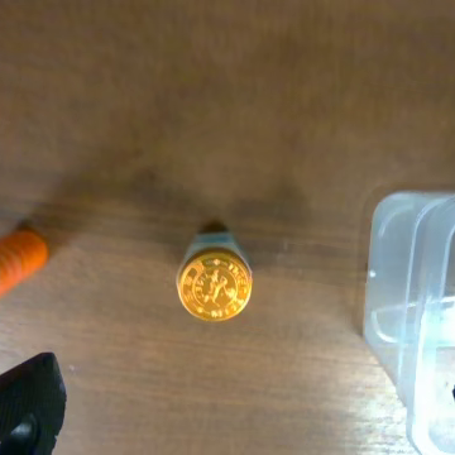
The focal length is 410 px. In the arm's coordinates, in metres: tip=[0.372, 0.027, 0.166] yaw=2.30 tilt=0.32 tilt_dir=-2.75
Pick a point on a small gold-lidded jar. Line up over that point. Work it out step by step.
Small gold-lidded jar: at (215, 276)
Spot straight below the gripper: (237, 254)
Error right in the image ≈ -0.012 m
Error up in the image ≈ -0.011 m
Image right, in the arm's axes = (cos(yaw), sin(yaw)) = (cos(2.30), sin(2.30)) = (-0.666, 0.746)
Image up, in the arm's axes = (-sin(yaw), cos(yaw)) = (-0.746, -0.666)
Move = error right × image right + error up × image up = -0.012 × (-0.666, 0.746) + (-0.011) × (-0.746, -0.666) = (0.016, -0.002) m
Target = tip + move = (0.372, 0.027) + (0.016, -0.002) = (0.388, 0.025) m
Distance to move = √(0.016² + (-0.002)²) = 0.016 m
Already lined up (within 0.02 m)? 0.016 < 0.02, so yes
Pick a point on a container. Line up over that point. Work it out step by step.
Container: at (445, 235)
Spot straight below the gripper: (237, 254)
Error right in the image ≈ 0.085 m
Error up in the image ≈ 0.020 m
Image right, in the arm's axes = (cos(yaw), sin(yaw)) = (cos(2.30), sin(2.30)) = (-0.666, 0.746)
Image up, in the arm's axes = (-sin(yaw), cos(yaw)) = (-0.746, -0.666)
Move = error right × image right + error up × image up = 0.085 × (-0.666, 0.746) + 0.020 × (-0.746, -0.666) = (-0.072, 0.050) m
Target = tip + move = (0.372, 0.027) + (-0.072, 0.050) = (0.300, 0.077) m
Distance to move = √((-0.072)² + 0.050²) = 0.088 m
Already lined up (within 0.02 m)? 0.088 ≥ 0.02, so no
